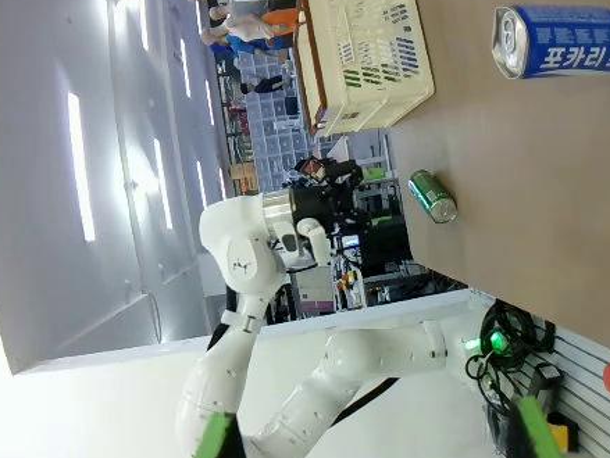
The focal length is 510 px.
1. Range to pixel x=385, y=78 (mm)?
823 mm.
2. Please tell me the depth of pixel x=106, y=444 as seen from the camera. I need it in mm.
1305 mm.
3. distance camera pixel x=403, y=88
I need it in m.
0.829 m.
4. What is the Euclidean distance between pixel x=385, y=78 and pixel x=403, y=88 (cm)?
3.5 cm.
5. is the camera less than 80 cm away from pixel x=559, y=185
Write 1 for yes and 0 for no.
1
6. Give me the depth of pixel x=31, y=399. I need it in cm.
134.9 cm.
